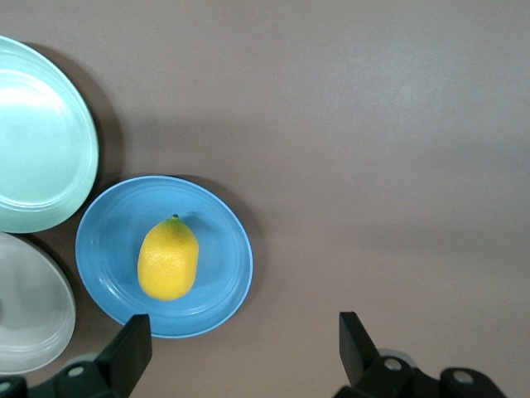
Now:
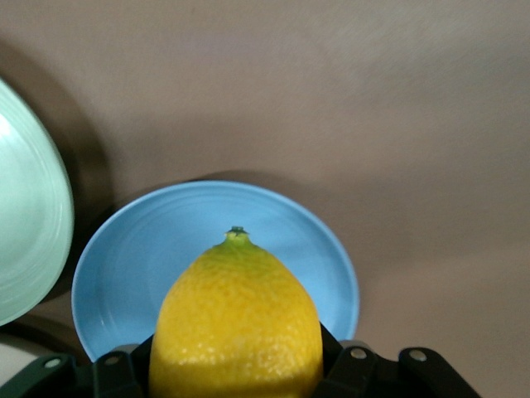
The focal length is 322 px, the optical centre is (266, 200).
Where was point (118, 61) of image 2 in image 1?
[146, 96]
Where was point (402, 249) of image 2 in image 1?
[293, 253]
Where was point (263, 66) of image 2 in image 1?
[229, 120]
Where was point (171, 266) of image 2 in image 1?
[144, 224]
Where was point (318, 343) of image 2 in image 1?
[194, 259]
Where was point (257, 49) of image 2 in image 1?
[227, 109]
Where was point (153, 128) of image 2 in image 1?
[156, 138]
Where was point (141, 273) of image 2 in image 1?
[124, 223]
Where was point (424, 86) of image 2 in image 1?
[322, 155]
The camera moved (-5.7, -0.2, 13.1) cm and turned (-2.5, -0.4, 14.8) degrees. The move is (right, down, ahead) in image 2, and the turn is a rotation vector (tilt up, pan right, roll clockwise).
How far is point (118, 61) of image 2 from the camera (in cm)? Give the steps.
Match in image 1: (146, 96)
Lens distortion: small
Without the rotation = (146, 96) rotated by (2.5, 0.4, -14.8) degrees = (122, 115)
Shift in y = 115 - 61 = 54 px
Pixels from centre = 115 - 200 = -85 px
Depth = (focal length * move down - pixels from centre * move ahead) / shift = (322 * (-0.2) - (-85) * 13.1) / 54 = (-64.4 - (-1113.5)) / 54 = 1049.1 / 54 = 19.4 cm
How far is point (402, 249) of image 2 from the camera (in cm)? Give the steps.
Match in image 1: (293, 253)
Lens distortion: small
Without the rotation = (293, 253) rotated by (2.5, 0.4, -14.8) degrees = (306, 230)
Shift in x = 306 - 402 = -96 px
Pixels from centre = 306 - 266 = 40 px
Depth = (focal length * move right - pixels from centre * move ahead) / shift = (322 * (-5.7) - 40 * 13.1) / (-96) = (-1835.4 - 524) / (-96) = -2359.4 / (-96) = 24.6 cm
